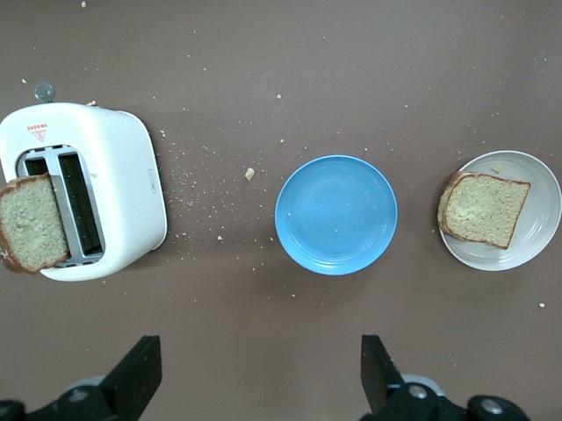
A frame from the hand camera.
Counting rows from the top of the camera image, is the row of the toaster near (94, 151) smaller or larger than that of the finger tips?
smaller
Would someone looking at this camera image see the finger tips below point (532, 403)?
no
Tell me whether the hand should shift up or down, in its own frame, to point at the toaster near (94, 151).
up
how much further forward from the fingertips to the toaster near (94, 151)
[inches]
10 in
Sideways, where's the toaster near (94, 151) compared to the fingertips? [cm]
22 cm to the left
